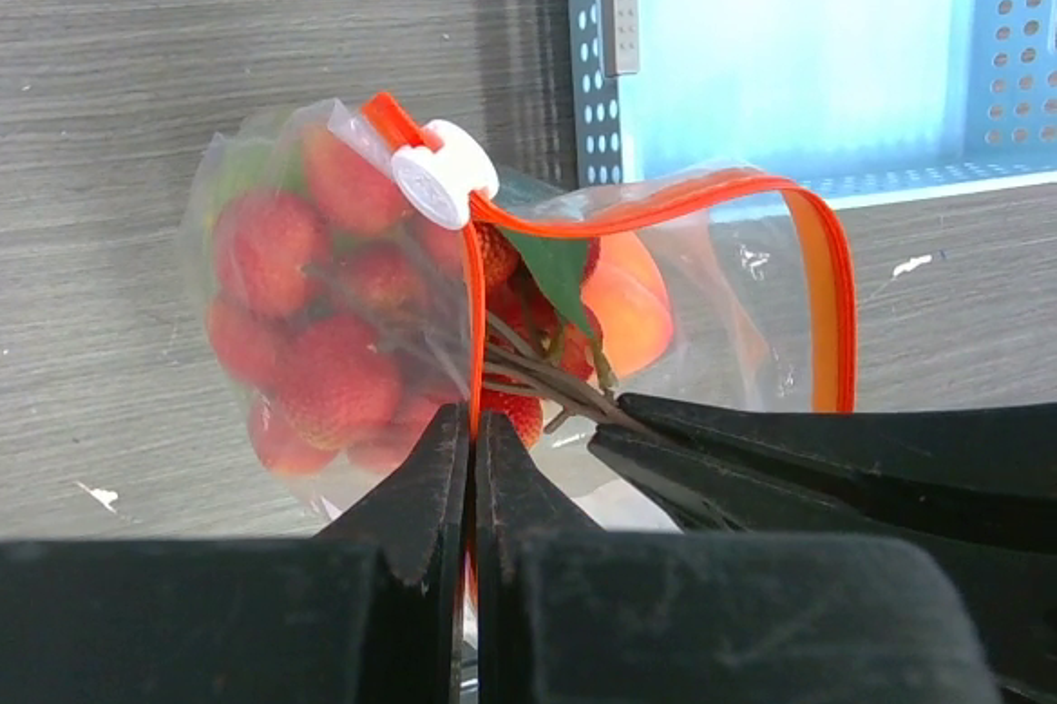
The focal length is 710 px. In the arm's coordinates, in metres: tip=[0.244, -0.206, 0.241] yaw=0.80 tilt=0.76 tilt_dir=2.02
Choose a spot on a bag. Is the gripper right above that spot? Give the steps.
Bag: pixel (382, 275)
Where the gripper would land: (425, 383)
Gap right in the image: about -0.010 m
Gap up in the image: about 0.027 m
Image right, in the arm's axes = (cos(yaw), sin(yaw)) = (cos(0.80), sin(0.80)) = (0.697, 0.717)
Image up, in the arm's axes = (-sin(yaw), cos(yaw)) = (-0.717, 0.697)
Move = gap right * image right + gap up * image up = -0.010 * (0.697, 0.717) + 0.027 * (-0.717, 0.697) = (-0.026, 0.012) m
Goal = tip + move = (0.244, -0.206) + (-0.026, 0.012) = (0.218, -0.194) m
Length of the move = sqrt((-0.026)^2 + 0.012^2) = 0.029 m
Lined up (within 0.02 m)? 0.029 >= 0.02, so no
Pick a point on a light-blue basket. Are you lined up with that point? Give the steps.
Light-blue basket: pixel (862, 53)
Where the gripper would land: (425, 383)
Gap right in the image: about 0.308 m
Gap up in the image: about 0.140 m
Image right, in the arm's axes = (cos(yaw), sin(yaw)) = (cos(0.80), sin(0.80)) = (0.697, 0.717)
Image up, in the arm's axes = (-sin(yaw), cos(yaw)) = (-0.717, 0.697)
Move = gap right * image right + gap up * image up = 0.308 * (0.697, 0.717) + 0.140 * (-0.717, 0.697) = (0.114, 0.318) m
Goal = tip + move = (0.244, -0.206) + (0.114, 0.318) = (0.358, 0.112) m
Length of the move = sqrt(0.114^2 + 0.318^2) = 0.338 m
Lined up (within 0.02 m)? 0.338 >= 0.02, so no
